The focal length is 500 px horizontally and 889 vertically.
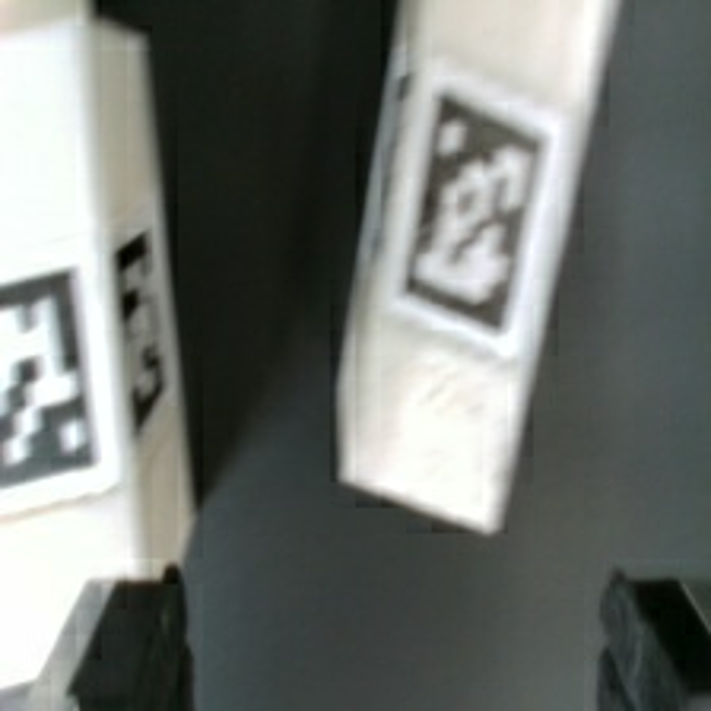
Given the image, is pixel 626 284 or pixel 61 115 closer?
pixel 61 115

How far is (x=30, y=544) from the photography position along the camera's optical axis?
8.9 centimetres

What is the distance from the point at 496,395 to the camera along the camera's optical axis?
0.293ft

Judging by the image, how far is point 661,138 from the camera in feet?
0.381

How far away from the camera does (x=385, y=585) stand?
0.424 ft

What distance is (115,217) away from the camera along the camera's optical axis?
0.286 ft

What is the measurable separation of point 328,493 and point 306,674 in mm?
30

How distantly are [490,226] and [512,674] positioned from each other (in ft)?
0.268

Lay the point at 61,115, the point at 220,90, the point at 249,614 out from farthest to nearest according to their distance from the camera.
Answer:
the point at 249,614 > the point at 220,90 > the point at 61,115

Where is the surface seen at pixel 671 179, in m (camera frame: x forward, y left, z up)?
(0.118, -0.073, 0.022)

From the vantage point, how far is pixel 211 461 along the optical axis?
0.120 meters

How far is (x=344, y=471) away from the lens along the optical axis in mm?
124

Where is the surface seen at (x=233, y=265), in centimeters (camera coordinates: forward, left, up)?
(11.3, 2.9, 1.1)

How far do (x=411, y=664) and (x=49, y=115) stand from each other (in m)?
0.107

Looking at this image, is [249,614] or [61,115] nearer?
[61,115]

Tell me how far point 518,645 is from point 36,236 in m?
0.122

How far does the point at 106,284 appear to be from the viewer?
8.3 cm

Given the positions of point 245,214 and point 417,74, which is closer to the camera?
point 417,74

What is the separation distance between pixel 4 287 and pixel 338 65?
6.6cm

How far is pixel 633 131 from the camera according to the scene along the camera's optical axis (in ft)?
0.378

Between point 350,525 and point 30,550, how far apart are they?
0.067 meters

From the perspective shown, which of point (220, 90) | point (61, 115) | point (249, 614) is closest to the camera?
point (61, 115)

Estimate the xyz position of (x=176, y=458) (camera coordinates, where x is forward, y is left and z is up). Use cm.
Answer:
(11.2, 4.1, -1.4)
